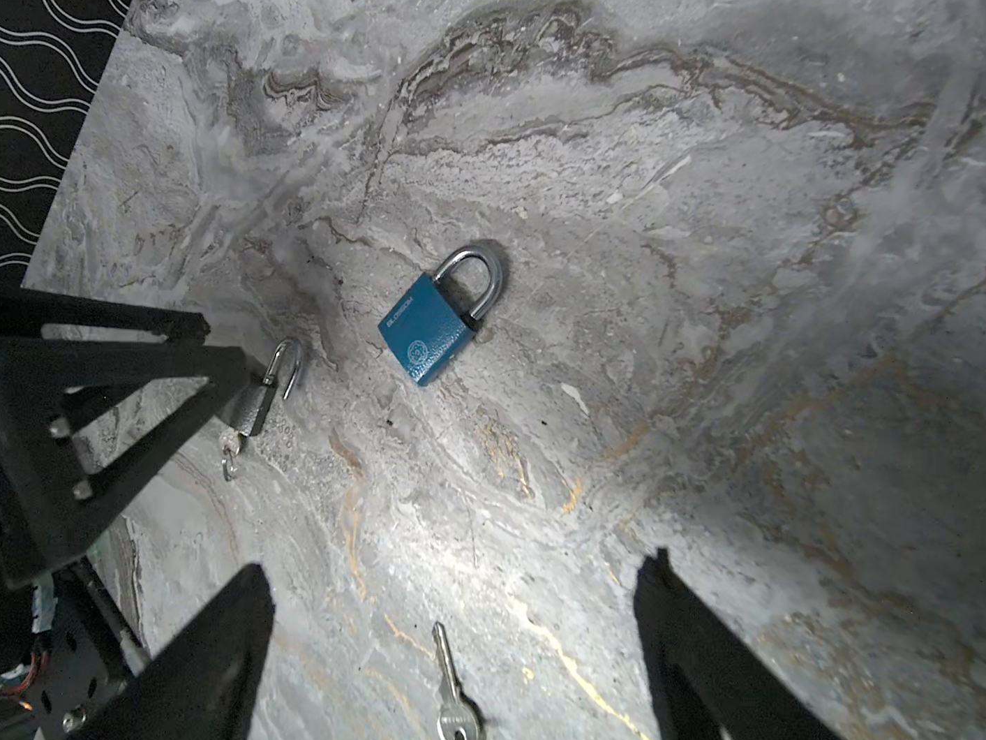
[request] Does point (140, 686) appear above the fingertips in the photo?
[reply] Nope
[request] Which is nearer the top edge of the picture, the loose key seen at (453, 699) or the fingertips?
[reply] The fingertips
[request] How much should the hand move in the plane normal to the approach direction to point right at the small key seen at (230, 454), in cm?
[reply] 12.7 centimeters left, 9.9 centimeters down
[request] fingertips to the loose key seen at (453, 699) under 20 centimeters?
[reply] Yep
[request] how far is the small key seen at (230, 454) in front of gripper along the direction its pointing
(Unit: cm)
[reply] Approximately 15.0 centimeters
